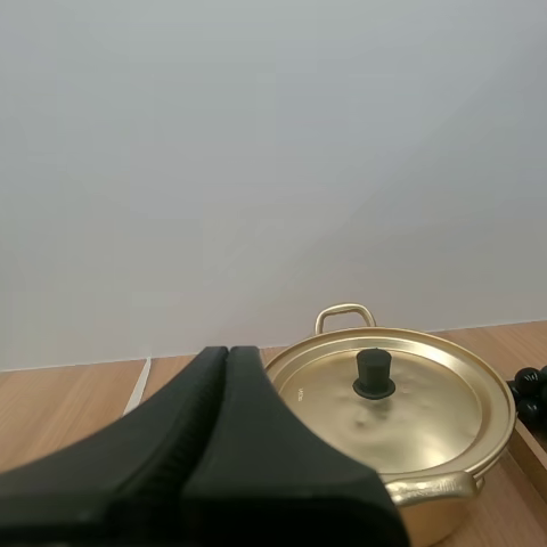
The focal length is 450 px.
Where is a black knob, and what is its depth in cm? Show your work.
Position in the image: (373, 384)
Endpoints: (374, 349), (374, 399)
Apparent span = 399 - 349 = 50 px
True span ~ 3.2 cm
Depth = focal length * true span / apparent span = 450 * 3.2 / 50 = 28.8 cm
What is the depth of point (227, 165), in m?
0.45
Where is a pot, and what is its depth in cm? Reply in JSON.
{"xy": [401, 399], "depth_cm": 28.5}
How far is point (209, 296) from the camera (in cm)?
49.7
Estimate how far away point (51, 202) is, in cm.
45.6
